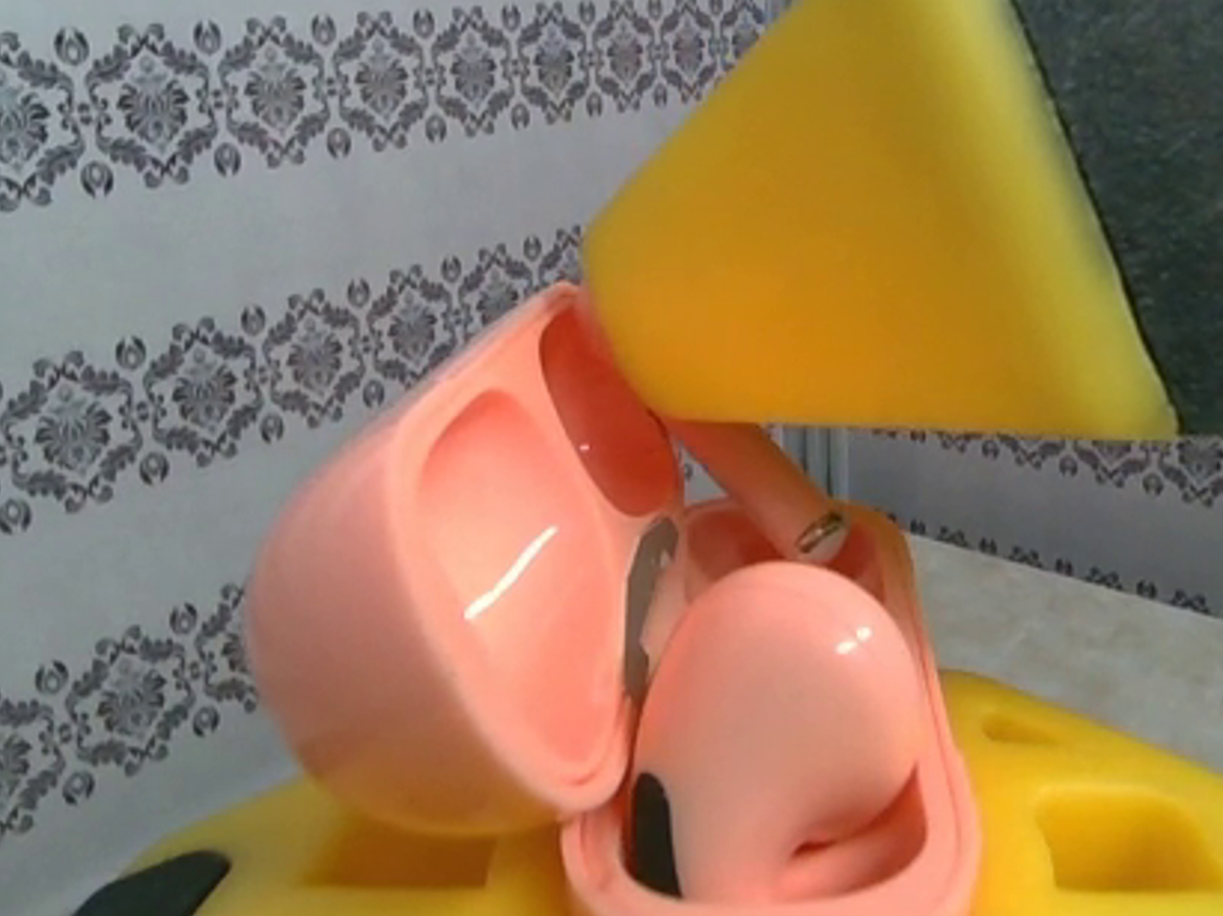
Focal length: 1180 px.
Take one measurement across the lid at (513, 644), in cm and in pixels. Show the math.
Actual span ≈ 2.3 cm
Endpoints: (374, 426), (610, 795)
Span in pixels = √((610 − 374)² + (795 − 426)²) = 438 px
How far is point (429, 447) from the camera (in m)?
0.061
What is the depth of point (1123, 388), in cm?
6.6
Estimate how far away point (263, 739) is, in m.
0.593
